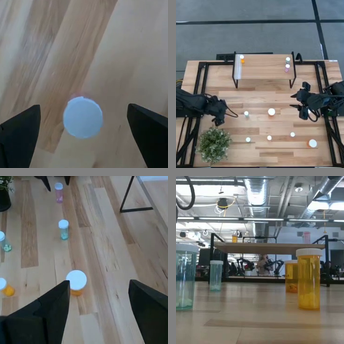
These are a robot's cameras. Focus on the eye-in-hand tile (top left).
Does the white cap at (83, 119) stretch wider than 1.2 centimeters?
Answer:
Yes
